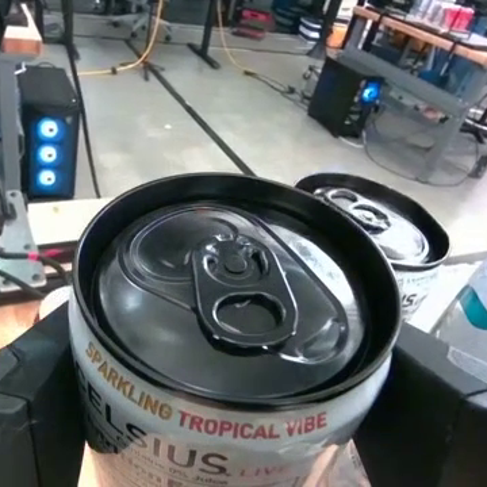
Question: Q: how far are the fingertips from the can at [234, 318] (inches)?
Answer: 1.5

